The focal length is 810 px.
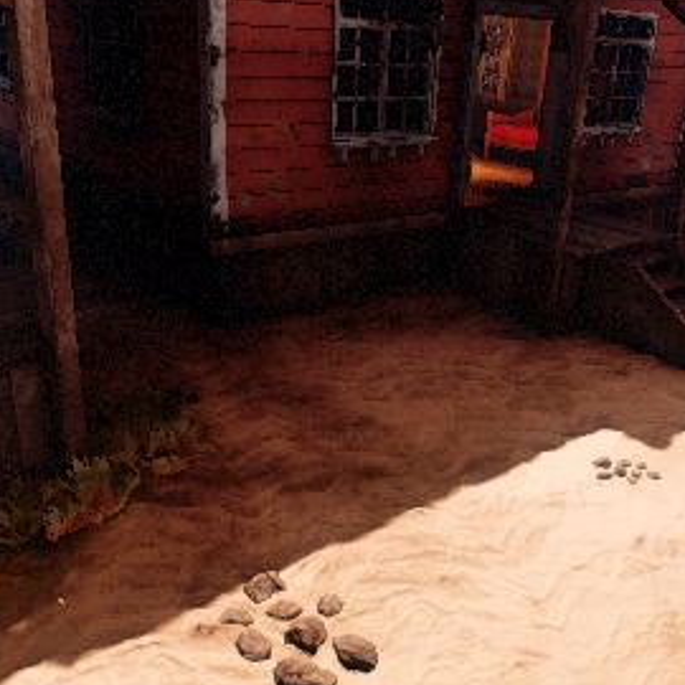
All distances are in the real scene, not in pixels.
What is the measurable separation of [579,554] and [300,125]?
5012 mm

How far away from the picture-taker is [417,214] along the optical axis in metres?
9.27

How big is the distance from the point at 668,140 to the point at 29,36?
1002 cm

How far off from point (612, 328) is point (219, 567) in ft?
17.4

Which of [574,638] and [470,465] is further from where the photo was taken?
[470,465]

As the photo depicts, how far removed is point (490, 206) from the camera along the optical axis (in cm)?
991

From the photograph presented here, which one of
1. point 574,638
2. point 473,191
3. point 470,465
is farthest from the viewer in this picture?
point 473,191

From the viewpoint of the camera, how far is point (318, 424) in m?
6.46

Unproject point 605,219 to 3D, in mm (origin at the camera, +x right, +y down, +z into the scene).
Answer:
(3251, -1492, 9779)

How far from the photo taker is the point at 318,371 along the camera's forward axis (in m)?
7.41

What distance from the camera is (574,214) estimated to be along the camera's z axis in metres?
9.94

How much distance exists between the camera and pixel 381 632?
14.1 ft

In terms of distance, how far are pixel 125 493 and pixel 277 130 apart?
4.03m

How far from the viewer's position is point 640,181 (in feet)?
38.9

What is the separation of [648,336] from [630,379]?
2.66ft

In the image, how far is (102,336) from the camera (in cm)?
788

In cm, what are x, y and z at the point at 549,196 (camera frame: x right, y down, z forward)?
(274, -189, 1050)

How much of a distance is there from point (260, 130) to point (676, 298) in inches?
194

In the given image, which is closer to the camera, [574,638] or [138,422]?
[574,638]

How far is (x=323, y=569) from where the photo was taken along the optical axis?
4.76m

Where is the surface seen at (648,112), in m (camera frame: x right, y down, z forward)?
(4.41, -3.27, 11.42)

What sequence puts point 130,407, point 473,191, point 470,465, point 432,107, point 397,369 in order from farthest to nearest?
point 473,191 → point 432,107 → point 397,369 → point 130,407 → point 470,465
